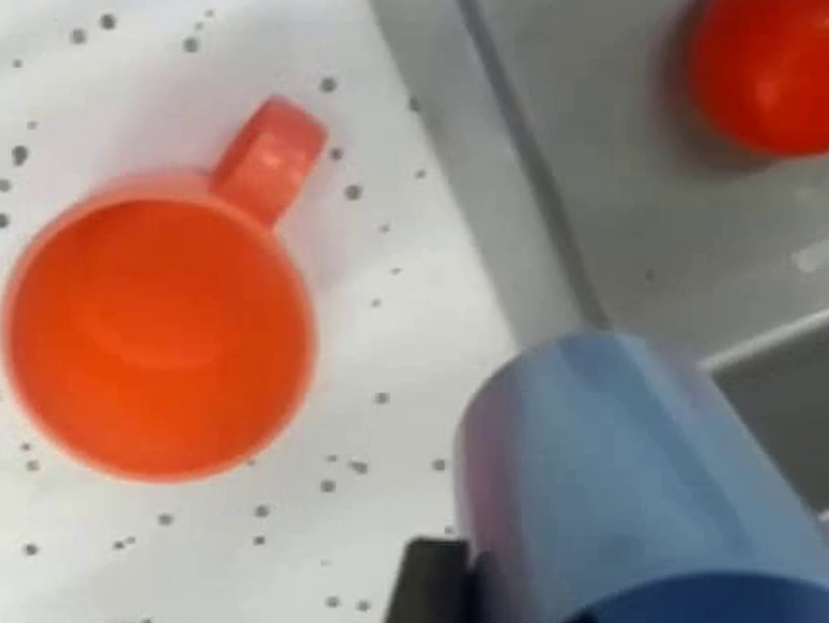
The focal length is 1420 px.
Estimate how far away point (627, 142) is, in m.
0.342
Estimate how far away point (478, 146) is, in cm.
27.9
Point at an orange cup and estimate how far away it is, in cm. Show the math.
Location: (161, 341)
Edge pixels: (125, 180), (266, 442)
Size in the image = √((266 - 125)² + (442 - 180)²) = 298 px
True size ≈ 5.4 cm
Distance from the camera = focal length · true size / size in the image = 1420 · 5.4 / 298 = 25.7 cm
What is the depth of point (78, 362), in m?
0.264
